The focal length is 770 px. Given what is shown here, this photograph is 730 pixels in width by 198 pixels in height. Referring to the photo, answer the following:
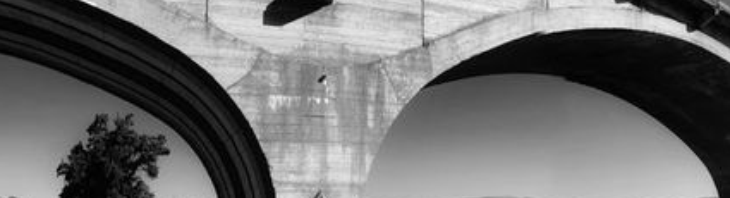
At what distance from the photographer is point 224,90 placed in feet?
39.2

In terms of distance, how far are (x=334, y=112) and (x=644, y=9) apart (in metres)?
8.93

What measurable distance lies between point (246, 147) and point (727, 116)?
54.1 feet

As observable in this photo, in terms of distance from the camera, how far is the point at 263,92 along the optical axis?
12.1m

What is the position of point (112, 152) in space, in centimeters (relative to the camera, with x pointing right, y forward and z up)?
(-1815, 5309, -378)

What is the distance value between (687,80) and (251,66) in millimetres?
13942

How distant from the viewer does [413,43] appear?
45.3 ft

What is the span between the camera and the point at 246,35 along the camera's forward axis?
40.9 ft

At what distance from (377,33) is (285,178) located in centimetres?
317

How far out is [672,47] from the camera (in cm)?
1966

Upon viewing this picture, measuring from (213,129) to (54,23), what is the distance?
368 centimetres

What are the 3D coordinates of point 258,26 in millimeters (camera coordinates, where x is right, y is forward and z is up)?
(-1763, 12570, 1184)

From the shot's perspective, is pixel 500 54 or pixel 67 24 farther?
pixel 500 54

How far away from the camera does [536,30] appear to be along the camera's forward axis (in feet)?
51.4

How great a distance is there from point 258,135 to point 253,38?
5.54 ft

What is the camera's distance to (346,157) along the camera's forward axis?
12.3 metres

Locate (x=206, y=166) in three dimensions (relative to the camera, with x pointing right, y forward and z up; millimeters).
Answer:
(-4343, 20733, -1829)

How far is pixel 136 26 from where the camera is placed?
1208 cm

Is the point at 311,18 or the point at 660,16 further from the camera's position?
the point at 660,16

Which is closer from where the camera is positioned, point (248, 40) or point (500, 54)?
point (248, 40)

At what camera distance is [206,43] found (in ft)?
39.8
